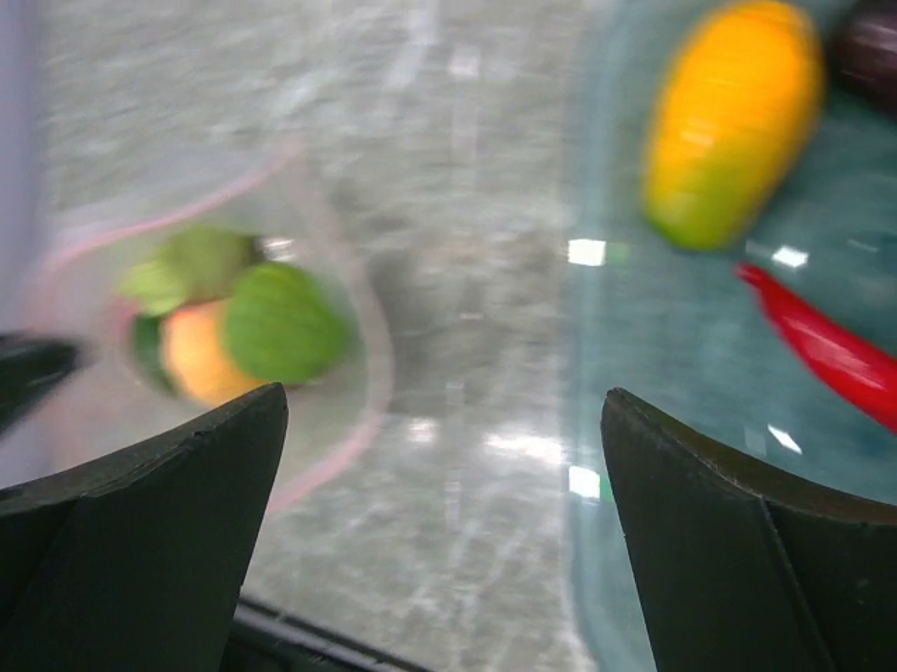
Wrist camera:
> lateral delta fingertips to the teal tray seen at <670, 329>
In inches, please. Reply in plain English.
Taken left-right from the claw, the teal tray seen at <670, 329> is located 4.8 inches right.
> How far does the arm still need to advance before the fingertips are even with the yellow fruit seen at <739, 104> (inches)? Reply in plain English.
Along the tool axis, the yellow fruit seen at <739, 104> sits beyond the tool tip by 5.6 inches.
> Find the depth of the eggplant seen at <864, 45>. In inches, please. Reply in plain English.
In this image, the depth of the eggplant seen at <864, 45> is roughly 8.8 inches.
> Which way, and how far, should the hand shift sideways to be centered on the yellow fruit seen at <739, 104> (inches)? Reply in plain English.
I need to move sideways to line up with the yellow fruit seen at <739, 104>, and the move is 4.9 inches right.
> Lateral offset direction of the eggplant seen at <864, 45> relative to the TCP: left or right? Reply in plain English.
Relative to the end effector, the eggplant seen at <864, 45> falls on the right.
